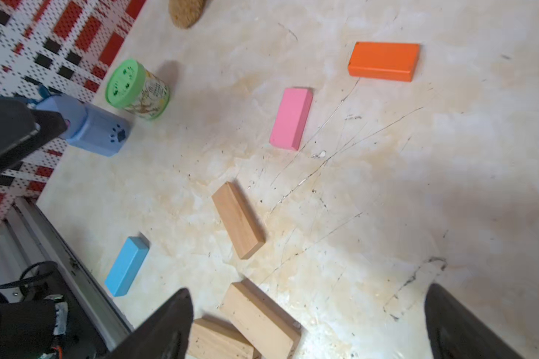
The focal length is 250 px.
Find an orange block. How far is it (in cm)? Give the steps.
Location: (379, 60)
Opposite edges: (350, 58), (416, 63)
Span in pixels = √((416 - 350)² + (63 - 58)²) = 66 px
Physical span ≈ 6.1 cm
Depth = focal length · physical span / span in pixels = 250 · 6.1 / 66 = 23.1 cm
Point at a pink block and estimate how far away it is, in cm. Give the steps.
Location: (285, 138)
Opposite edges: (283, 148), (299, 88)
Span in pixels = √((299 - 283)² + (148 - 88)²) = 62 px
Physical span ≈ 6.2 cm
Depth = focal length · physical span / span in pixels = 250 · 6.2 / 62 = 25.0 cm
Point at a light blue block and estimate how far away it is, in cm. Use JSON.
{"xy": [132, 254], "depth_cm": 29.4}
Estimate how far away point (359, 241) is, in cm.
21.0
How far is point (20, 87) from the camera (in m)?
0.450
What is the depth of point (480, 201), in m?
0.184
